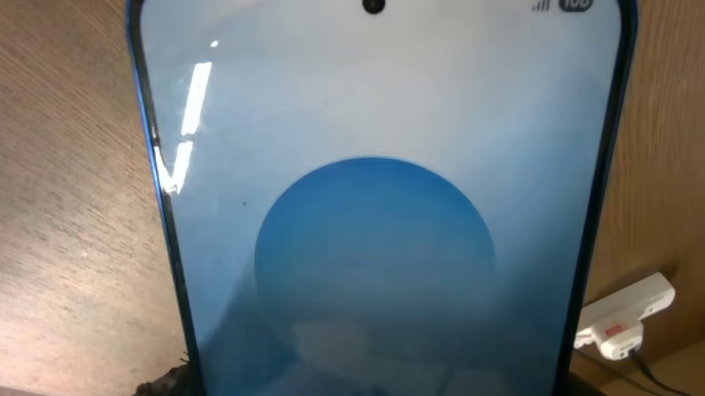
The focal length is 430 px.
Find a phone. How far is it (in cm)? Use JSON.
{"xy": [380, 132], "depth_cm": 6.6}
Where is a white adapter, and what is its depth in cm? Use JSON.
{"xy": [612, 316], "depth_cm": 48.1}
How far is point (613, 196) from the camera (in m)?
0.36
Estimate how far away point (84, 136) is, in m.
0.20
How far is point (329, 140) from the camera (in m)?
0.07
